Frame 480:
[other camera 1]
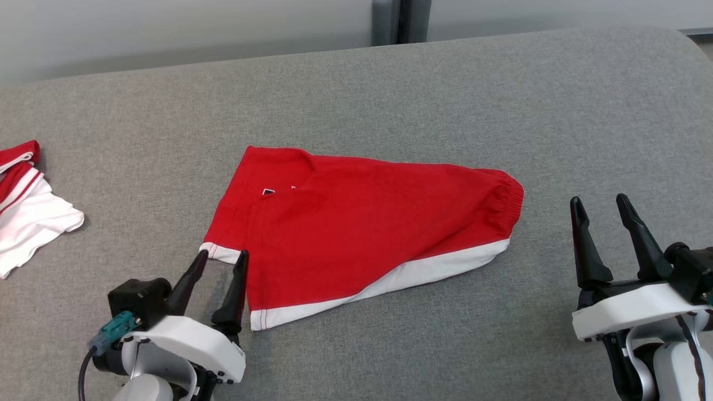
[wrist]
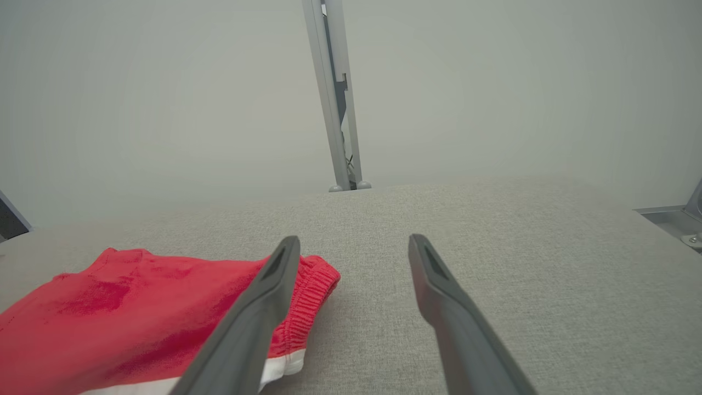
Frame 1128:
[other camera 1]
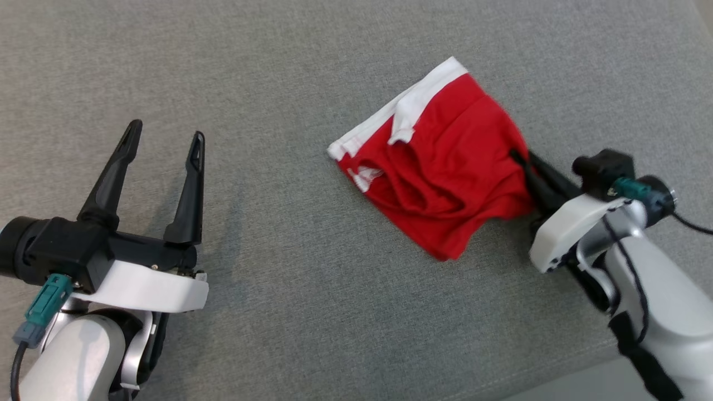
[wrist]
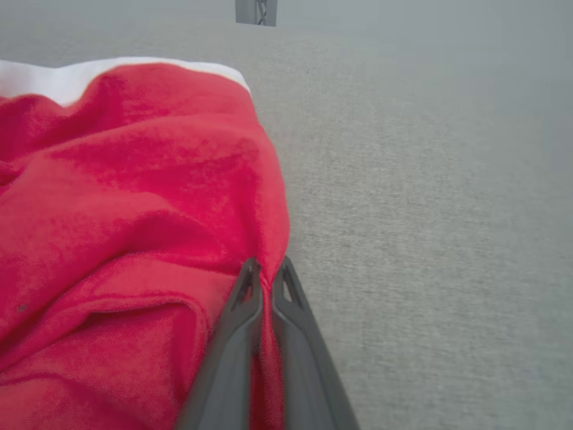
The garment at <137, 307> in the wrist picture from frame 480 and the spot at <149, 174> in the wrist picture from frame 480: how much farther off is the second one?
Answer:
around 462 millimetres
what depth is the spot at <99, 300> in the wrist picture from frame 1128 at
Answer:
around 91 millimetres
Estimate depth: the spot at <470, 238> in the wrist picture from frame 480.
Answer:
around 280 millimetres
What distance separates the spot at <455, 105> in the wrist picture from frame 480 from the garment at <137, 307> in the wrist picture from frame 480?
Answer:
around 658 millimetres
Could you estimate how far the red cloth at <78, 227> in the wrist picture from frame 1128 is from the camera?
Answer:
around 98 millimetres
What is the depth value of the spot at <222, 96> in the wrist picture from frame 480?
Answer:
around 603 millimetres
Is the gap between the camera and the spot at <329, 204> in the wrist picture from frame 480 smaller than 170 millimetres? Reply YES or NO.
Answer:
NO
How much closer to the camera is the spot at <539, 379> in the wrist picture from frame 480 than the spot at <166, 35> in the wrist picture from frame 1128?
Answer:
67 millimetres
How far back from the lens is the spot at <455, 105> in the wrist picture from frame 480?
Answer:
around 608 millimetres
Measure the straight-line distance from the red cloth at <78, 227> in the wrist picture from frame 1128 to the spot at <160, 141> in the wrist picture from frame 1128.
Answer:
around 44 millimetres
